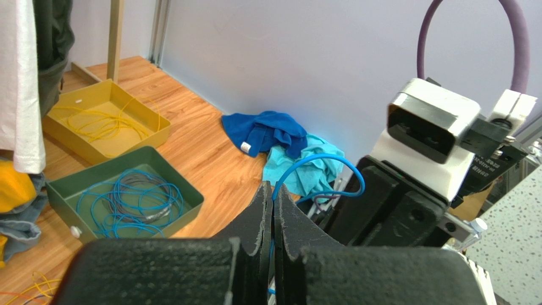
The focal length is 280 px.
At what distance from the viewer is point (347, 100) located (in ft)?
2.49

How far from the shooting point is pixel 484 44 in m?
0.58

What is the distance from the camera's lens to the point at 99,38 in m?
0.76

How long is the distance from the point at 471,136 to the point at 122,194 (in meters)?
0.58

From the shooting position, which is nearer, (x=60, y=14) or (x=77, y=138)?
(x=60, y=14)

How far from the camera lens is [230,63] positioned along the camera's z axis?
86.1 cm

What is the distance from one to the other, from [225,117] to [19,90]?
1.911 ft

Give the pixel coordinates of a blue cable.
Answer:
[328, 156]

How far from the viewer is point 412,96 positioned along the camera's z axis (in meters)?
0.16

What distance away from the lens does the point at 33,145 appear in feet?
0.96

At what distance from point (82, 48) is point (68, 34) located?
0.51 metres

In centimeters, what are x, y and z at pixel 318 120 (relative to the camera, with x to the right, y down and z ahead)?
(13.1, -10.2, 82.3)

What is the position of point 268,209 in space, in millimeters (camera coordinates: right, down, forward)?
(-2, 20, 105)

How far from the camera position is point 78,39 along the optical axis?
70.8cm

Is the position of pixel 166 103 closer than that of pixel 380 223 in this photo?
No

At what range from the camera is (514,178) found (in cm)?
243.9

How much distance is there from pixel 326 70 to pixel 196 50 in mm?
435

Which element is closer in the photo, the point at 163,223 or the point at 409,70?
the point at 163,223
